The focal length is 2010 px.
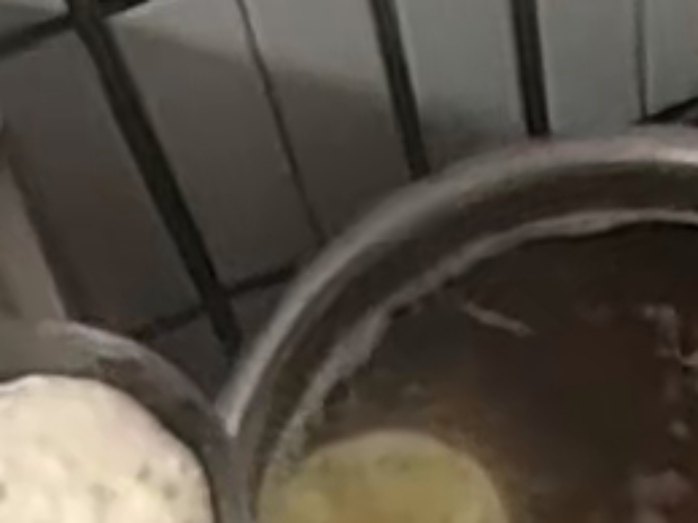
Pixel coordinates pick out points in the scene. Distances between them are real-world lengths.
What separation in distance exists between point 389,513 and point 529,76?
234 millimetres

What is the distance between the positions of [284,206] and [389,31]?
10.8cm

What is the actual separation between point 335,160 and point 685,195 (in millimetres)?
182

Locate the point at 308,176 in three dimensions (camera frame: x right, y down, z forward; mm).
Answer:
(-18, -39, 917)

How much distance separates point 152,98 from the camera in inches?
32.67

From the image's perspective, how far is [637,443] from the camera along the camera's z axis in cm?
80.8

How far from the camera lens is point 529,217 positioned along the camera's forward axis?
0.82m

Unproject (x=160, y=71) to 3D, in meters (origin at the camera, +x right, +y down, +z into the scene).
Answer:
(-0.075, -0.076, 0.818)

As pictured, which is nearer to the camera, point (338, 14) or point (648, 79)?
point (338, 14)

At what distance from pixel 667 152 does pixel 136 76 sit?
215 mm

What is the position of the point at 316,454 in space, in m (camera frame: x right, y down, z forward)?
(-0.013, 0.078, 0.815)

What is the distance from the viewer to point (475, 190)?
806 millimetres

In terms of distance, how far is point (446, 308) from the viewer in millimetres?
846

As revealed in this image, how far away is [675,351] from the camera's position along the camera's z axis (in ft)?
2.67

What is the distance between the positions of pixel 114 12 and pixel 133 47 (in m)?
0.03

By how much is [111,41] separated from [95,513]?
0.39m

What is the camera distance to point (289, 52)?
2.774 ft

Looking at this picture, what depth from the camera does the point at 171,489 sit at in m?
0.43

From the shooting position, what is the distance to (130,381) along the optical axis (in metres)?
0.44
